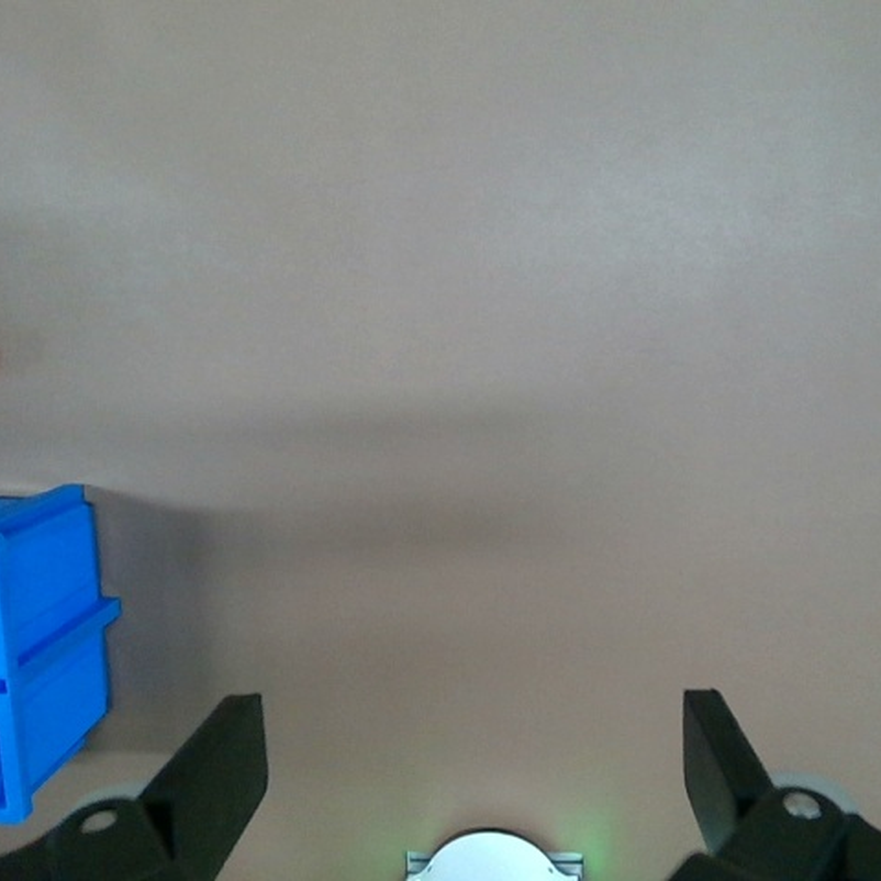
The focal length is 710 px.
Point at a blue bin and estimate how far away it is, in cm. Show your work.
Location: (22, 615)
Edge pixels: (25, 500), (25, 817)
Apparent size = 817 - 500 = 317 px
True size ≈ 26.4 cm
Distance from the camera = focal length · true size / apparent size = 710 · 26.4 / 317 = 59.1 cm
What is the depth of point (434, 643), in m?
0.699
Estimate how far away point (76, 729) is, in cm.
65.6
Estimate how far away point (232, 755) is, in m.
0.132
